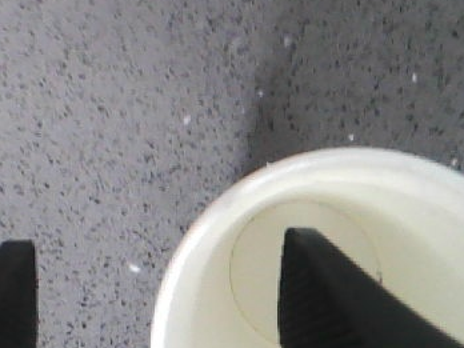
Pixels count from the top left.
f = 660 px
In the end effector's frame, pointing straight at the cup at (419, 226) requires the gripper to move down.
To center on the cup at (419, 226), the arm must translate right.
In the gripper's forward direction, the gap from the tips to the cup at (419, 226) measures 58 millimeters.
